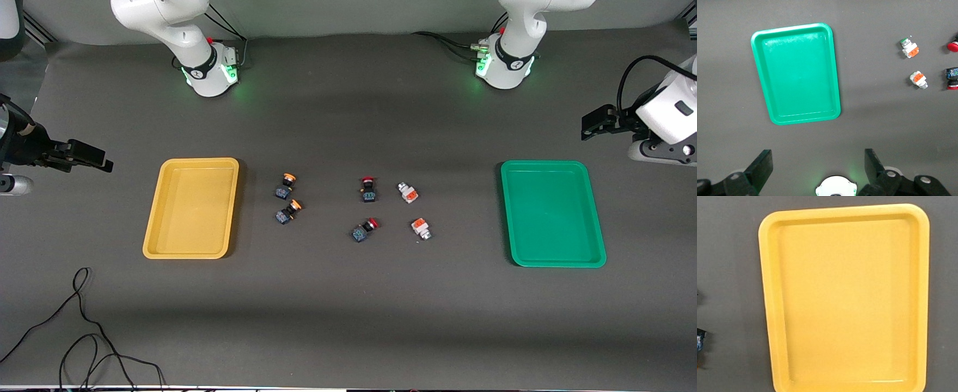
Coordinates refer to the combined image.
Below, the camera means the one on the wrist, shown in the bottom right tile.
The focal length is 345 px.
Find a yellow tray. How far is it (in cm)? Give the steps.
Pixel: (845, 303)
Opposite edges: (764, 306), (928, 302)
Size in the image = √((928 - 764)² + (306 - 302)²) = 164 px
Real size ≈ 26.5 cm
Distance = focal length · real size / size in the image = 345 · 26.5 / 164 = 55.7 cm
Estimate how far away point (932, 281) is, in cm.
56.7
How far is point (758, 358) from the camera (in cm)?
63.7
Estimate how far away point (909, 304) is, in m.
0.58
